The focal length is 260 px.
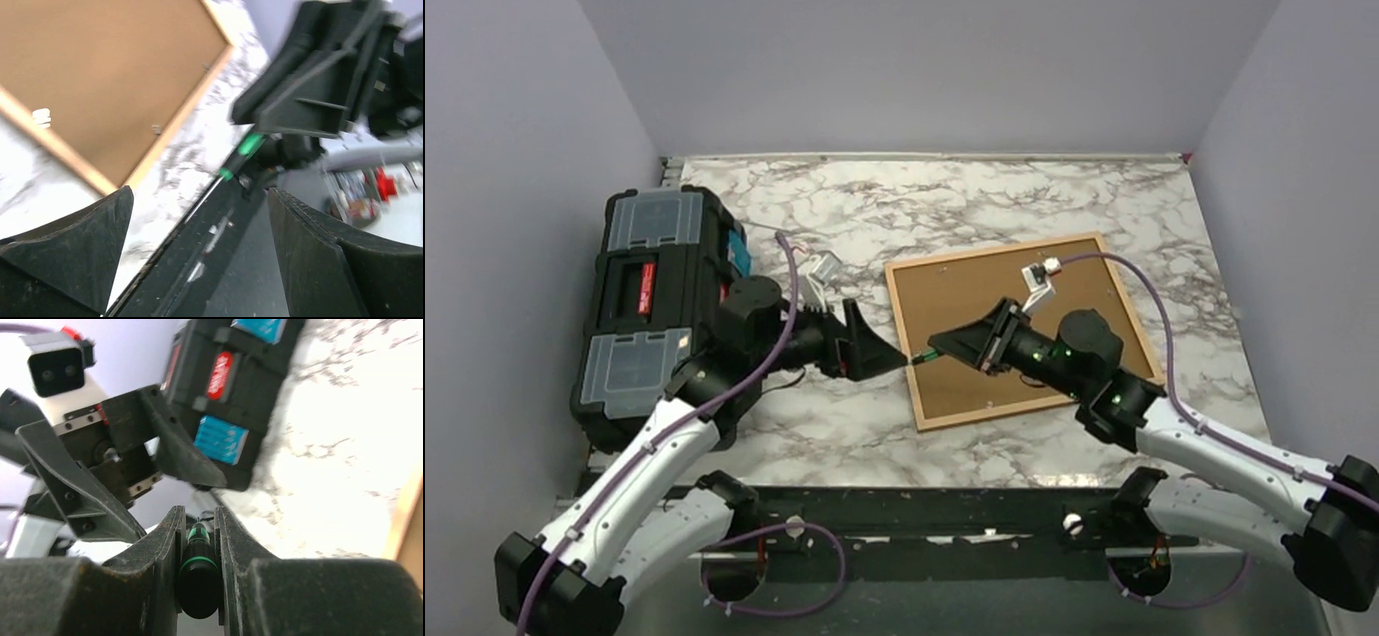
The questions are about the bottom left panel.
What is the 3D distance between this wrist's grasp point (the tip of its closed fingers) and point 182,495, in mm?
656

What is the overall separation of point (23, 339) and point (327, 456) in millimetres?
366

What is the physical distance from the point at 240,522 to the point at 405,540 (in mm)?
320

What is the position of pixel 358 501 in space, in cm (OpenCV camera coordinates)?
(17.9, 2.8, 31.6)

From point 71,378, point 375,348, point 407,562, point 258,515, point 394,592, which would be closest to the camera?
point 394,592

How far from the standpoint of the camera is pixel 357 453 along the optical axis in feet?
1.09

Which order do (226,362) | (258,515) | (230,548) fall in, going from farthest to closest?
(258,515) > (226,362) > (230,548)

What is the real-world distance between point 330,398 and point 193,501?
50.3 cm

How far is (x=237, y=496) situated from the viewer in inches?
22.61

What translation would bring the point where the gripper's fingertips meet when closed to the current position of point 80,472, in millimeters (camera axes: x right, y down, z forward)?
(-92, -24, 43)

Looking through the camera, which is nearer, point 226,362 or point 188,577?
point 188,577

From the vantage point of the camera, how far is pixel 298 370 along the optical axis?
482 millimetres

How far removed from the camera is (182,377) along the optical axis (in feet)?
1.46

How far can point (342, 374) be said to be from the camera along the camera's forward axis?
15.18 inches

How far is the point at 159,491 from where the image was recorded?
77.0cm

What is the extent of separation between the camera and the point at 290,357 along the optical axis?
503 millimetres

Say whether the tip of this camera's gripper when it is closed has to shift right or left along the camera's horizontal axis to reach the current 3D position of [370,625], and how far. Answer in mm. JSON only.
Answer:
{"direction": "right", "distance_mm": 24}

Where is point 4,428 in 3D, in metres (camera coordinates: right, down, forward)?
(-0.198, -0.048, 0.243)

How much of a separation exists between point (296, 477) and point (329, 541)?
0.12 metres

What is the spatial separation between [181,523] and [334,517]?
0.946 feet

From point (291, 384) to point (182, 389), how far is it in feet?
0.69

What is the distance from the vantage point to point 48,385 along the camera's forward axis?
0.21 metres

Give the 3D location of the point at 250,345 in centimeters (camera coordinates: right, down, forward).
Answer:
(6.4, -22.6, 43.8)

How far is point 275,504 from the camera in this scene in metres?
0.46

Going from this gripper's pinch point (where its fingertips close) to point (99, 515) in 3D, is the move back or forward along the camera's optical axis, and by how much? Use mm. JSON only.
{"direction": "forward", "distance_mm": 47}

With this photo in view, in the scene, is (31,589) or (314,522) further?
(314,522)

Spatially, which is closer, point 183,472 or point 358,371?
point 183,472
